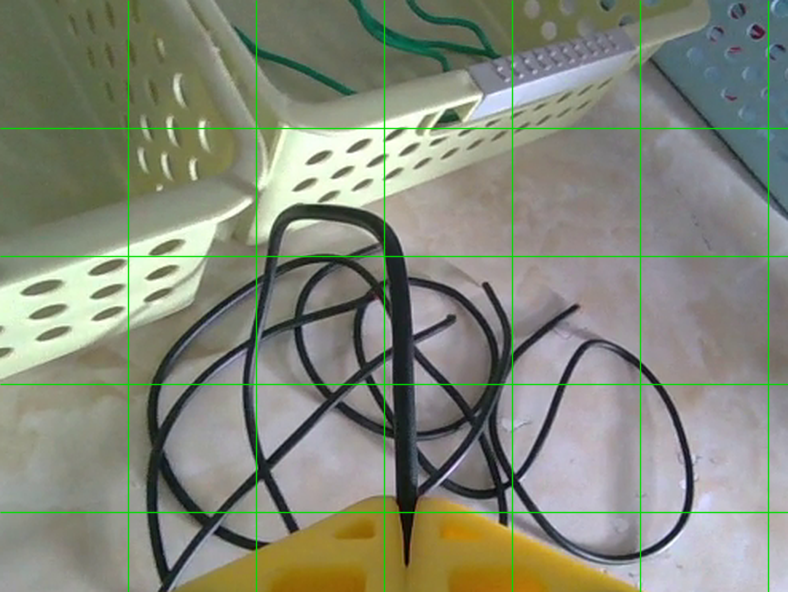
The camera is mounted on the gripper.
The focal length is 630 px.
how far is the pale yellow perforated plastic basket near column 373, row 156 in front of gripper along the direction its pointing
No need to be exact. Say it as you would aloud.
Fourteen centimetres.
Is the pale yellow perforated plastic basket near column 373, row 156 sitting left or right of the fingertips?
Left.
